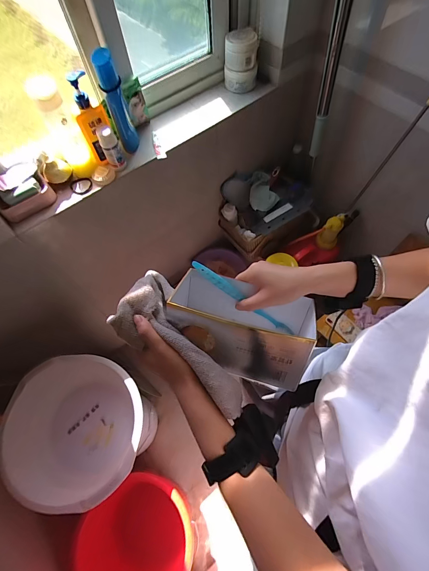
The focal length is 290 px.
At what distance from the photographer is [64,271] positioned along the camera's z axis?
0.999m

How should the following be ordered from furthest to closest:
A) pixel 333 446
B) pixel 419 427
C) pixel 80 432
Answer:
pixel 80 432 → pixel 333 446 → pixel 419 427

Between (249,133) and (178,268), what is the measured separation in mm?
570

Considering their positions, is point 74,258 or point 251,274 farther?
point 74,258

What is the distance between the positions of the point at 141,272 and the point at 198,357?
83.5 centimetres

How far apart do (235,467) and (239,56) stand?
3.134 feet

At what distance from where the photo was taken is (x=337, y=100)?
0.852 metres

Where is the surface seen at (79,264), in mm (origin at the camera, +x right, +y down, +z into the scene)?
(-471, -74, 1010)

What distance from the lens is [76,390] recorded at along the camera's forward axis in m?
0.948

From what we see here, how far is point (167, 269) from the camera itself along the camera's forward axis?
1.182 m

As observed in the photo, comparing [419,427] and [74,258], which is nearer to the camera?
[419,427]

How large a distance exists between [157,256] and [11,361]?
612 mm

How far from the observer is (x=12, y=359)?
980mm

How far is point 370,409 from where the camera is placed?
0.281 metres

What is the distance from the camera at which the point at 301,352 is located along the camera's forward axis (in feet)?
1.100

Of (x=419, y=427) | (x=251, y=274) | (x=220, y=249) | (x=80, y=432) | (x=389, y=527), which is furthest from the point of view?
(x=220, y=249)

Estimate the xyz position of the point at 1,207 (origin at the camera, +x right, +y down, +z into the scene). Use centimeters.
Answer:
(-48.4, -17.8, 65.7)

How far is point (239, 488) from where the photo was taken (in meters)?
0.287

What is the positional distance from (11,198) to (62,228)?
0.938 ft

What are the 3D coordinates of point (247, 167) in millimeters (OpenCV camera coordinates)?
(130, -465, 1135)

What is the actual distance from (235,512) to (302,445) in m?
0.139

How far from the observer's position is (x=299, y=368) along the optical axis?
34.8cm
